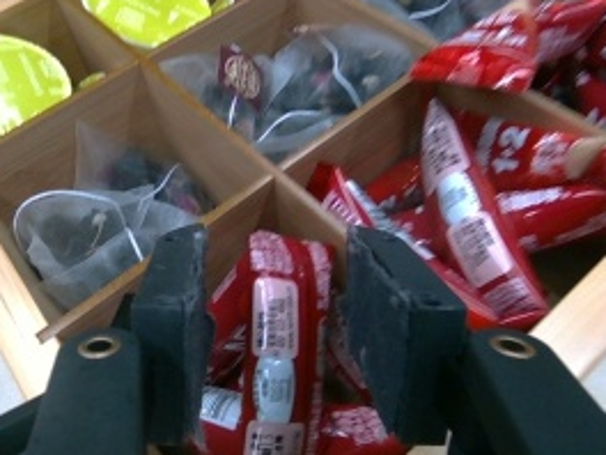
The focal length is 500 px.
The spot at column 171, row 205 lies at roughly 16.1 centimeters from the camera.
From the lens, the spot at column 361, row 58 is about 16.2 centimeters away.
From where the picture was taken, the spot at column 56, row 173 is about 16.0 centimeters away.
The distance separating the spot at column 171, row 205 and the spot at column 425, row 194 is roughly 7.9 centimeters.
